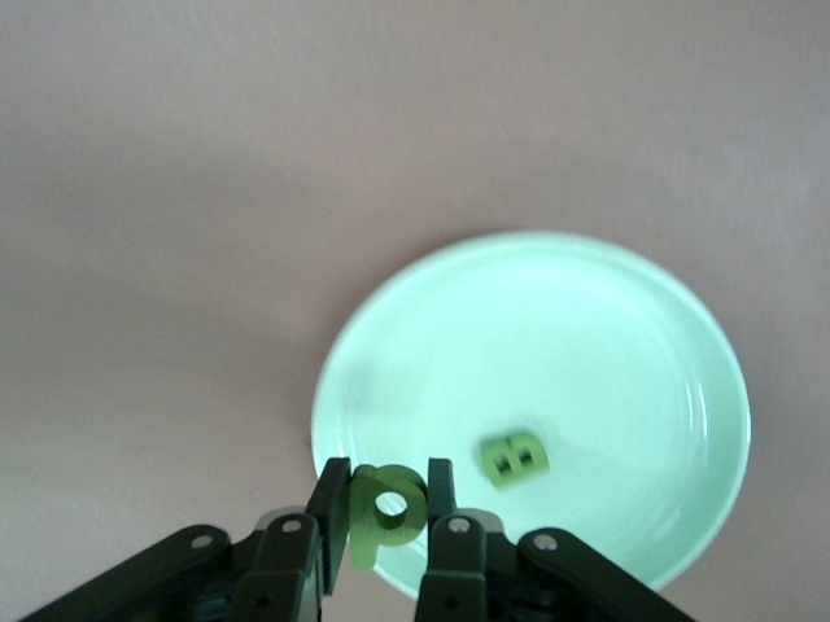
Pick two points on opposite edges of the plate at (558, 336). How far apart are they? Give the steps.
True size ≈ 18.6 cm
Opposite edges: (351, 319), (748, 457)
Size in pixels = √((748 - 351)² + (457 - 319)²) = 420 px
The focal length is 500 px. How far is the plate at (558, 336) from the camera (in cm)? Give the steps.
Depth = focal length × true size / size in pixels = 500 × 18.6 / 420 = 22.1 cm
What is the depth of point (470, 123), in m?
0.222
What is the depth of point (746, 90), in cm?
21.0
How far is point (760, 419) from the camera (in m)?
0.246
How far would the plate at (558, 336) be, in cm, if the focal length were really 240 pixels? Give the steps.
Depth = focal length × true size / size in pixels = 240 × 18.6 / 420 = 10.6 cm
